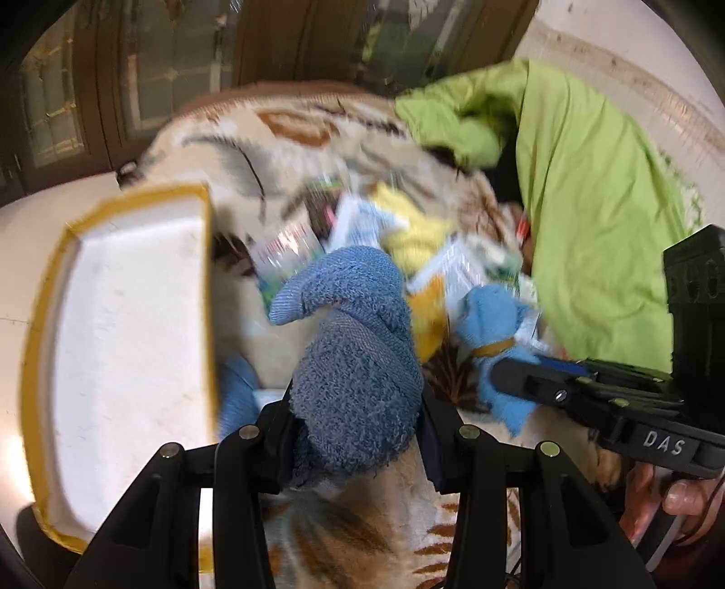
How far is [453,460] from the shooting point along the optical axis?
69 millimetres

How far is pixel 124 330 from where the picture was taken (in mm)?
169

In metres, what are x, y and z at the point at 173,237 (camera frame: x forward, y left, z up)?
(0.224, 0.182, 0.069)

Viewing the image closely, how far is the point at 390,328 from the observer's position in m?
0.101

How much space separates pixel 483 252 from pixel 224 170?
0.322 m

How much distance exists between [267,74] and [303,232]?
3.055 feet

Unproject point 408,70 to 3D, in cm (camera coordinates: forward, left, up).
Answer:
(74.7, -17.9, 88.1)

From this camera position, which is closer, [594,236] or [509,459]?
[509,459]

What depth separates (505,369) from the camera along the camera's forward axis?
12.7 centimetres

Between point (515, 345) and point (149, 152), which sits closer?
point (515, 345)

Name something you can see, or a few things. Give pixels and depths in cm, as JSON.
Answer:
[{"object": "rolled towel", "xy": [358, 363], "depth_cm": 8.9}, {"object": "tray", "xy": [127, 345], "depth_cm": 16.6}]

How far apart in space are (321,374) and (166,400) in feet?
0.496

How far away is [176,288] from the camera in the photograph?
20.1 centimetres

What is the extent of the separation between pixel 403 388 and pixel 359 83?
3.625 feet

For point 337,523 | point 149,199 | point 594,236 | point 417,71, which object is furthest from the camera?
point 417,71

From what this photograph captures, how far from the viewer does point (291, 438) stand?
80 mm

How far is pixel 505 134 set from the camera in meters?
0.387

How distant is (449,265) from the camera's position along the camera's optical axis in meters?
0.243
